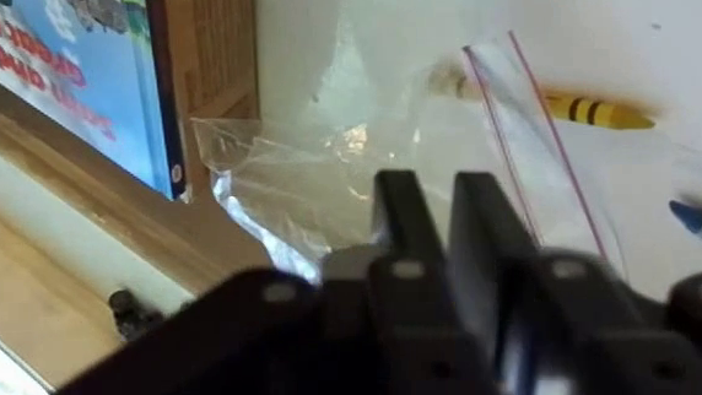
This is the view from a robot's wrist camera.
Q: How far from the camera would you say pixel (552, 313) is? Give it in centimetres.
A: 12.2
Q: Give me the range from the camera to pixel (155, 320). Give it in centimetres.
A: 49.4
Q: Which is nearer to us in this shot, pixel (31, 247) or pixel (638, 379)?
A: pixel (638, 379)
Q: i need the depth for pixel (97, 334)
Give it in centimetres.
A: 52.9
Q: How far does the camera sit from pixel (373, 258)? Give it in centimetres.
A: 13.6
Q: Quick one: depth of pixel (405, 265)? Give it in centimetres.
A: 12.9
